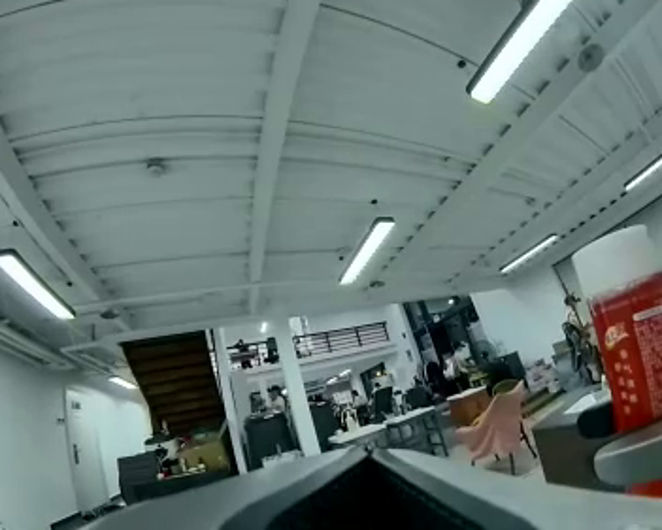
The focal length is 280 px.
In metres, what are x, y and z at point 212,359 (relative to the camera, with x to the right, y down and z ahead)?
(-1.891, 1.433, 4.180)

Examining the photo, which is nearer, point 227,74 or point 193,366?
point 227,74

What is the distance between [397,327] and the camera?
5469 mm

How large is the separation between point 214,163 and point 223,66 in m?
0.658

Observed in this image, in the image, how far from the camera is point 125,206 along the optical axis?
1.901m

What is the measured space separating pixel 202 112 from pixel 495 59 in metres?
1.581

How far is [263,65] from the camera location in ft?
4.538

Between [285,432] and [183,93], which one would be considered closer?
[183,93]

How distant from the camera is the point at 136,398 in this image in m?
4.963

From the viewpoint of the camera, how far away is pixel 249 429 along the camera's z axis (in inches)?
126.60

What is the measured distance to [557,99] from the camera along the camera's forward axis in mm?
1620

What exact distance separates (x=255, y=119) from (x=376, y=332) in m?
4.715

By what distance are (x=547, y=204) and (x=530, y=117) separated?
6.633ft

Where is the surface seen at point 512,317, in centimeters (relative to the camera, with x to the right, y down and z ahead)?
(348.2, 94.8, 476.5)

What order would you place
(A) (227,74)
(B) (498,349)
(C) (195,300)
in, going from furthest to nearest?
1. (B) (498,349)
2. (C) (195,300)
3. (A) (227,74)

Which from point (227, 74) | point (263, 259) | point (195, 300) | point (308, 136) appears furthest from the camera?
point (195, 300)

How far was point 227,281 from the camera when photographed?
322.1 cm

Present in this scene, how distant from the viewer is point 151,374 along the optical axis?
3.843 m

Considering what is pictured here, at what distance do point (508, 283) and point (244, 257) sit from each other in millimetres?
4676

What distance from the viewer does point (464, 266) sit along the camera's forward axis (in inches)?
174.20

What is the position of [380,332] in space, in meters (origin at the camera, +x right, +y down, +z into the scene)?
(0.987, 1.372, 5.571)

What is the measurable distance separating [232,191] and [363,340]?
13.742 feet

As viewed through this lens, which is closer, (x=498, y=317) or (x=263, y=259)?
(x=263, y=259)
